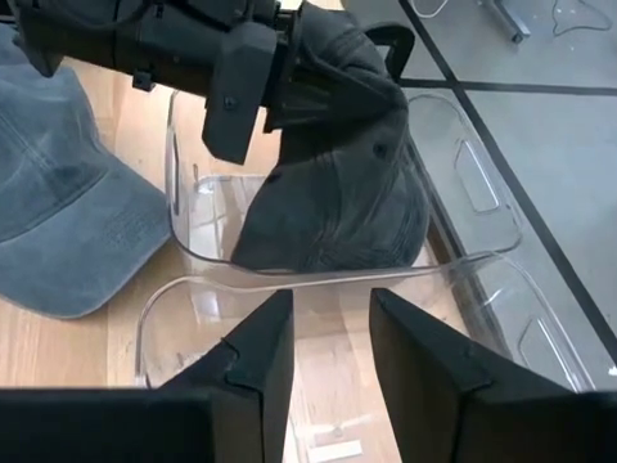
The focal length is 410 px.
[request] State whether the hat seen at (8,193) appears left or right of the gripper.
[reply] left
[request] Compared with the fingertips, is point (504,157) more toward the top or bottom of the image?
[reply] top
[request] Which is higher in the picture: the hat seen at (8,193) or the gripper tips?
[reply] the hat seen at (8,193)
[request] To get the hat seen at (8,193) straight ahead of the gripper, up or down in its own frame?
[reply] down
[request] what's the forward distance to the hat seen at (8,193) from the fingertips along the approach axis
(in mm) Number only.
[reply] 191
